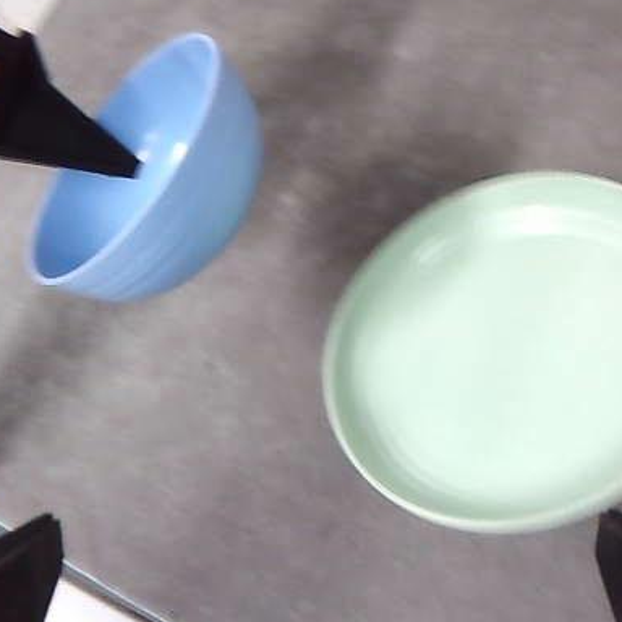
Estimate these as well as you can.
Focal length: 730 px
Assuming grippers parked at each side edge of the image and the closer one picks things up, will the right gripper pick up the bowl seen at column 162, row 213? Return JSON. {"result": "no"}
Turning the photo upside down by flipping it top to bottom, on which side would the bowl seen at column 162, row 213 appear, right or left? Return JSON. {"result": "left"}
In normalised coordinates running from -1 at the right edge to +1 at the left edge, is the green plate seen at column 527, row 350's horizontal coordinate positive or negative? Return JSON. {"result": "negative"}
